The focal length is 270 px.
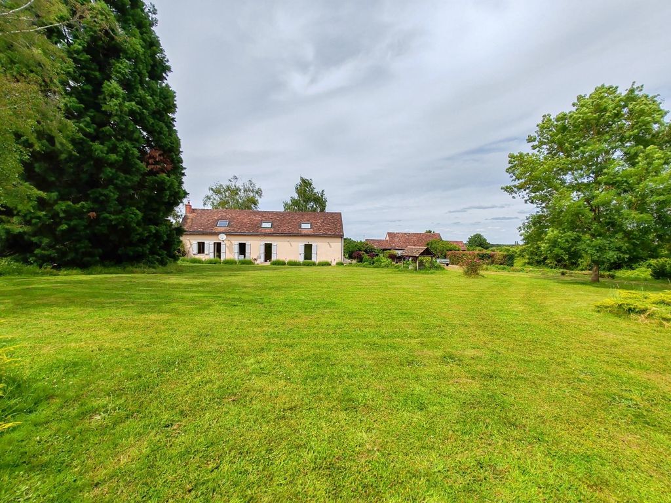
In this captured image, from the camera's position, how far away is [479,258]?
2388 centimetres

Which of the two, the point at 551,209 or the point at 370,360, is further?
the point at 551,209

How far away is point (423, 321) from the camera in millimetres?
4574

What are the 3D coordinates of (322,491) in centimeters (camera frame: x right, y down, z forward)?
(-7, 125, 138)

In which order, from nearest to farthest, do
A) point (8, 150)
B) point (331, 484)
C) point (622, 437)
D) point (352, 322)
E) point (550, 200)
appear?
1. point (331, 484)
2. point (622, 437)
3. point (352, 322)
4. point (8, 150)
5. point (550, 200)

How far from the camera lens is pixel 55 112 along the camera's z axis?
6543 millimetres

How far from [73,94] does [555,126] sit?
19.3 meters

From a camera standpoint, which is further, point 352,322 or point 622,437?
point 352,322

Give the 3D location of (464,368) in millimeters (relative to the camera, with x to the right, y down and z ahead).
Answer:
(1383, 1257, 2852)

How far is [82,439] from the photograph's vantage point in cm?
170

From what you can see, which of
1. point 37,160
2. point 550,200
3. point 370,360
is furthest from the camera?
point 550,200

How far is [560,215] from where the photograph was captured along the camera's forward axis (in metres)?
10.7

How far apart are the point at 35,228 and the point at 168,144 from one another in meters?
5.67

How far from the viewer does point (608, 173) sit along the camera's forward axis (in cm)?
981

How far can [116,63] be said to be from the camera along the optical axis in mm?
10055

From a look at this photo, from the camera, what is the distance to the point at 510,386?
249 centimetres

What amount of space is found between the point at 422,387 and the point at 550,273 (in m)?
19.7

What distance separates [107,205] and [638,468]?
44.5 feet

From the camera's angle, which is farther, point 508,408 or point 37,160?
point 37,160

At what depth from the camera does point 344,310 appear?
518cm

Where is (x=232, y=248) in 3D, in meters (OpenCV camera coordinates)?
(-8.26, -0.24, 21.38)

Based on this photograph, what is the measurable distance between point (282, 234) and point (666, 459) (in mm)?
21076

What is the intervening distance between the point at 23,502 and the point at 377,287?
7.69 metres
